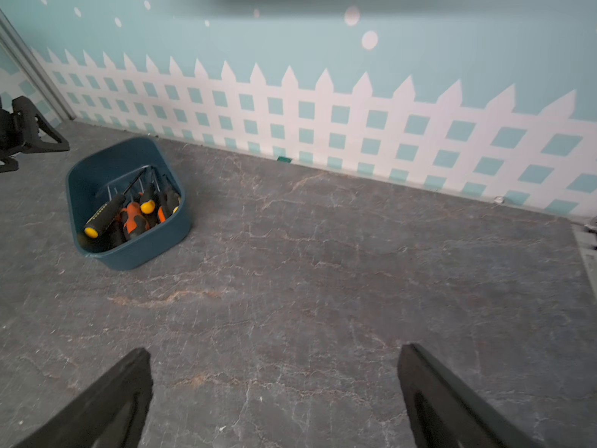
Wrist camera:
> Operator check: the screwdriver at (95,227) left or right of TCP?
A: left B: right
A
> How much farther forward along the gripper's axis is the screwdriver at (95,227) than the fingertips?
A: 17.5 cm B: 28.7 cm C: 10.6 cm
B
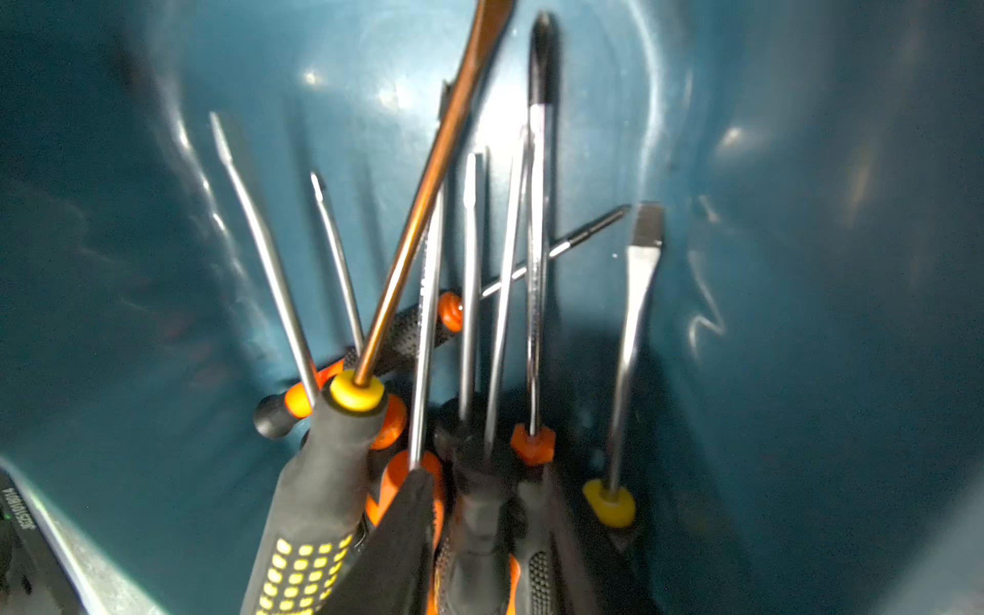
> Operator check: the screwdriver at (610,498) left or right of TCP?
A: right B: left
A
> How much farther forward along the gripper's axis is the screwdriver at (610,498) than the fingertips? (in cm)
0.9 cm
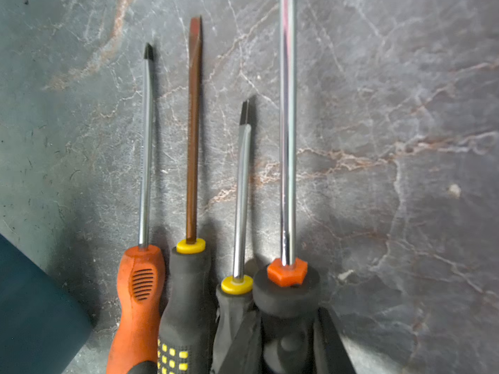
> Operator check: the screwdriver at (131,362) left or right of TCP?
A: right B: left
B
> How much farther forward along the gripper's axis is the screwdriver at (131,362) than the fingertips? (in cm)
1.3 cm
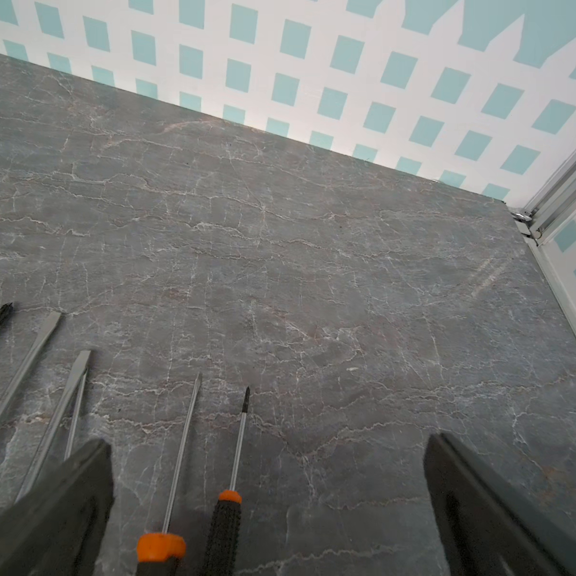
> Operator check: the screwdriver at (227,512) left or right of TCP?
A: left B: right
A
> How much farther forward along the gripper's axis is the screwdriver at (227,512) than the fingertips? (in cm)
2.2 cm
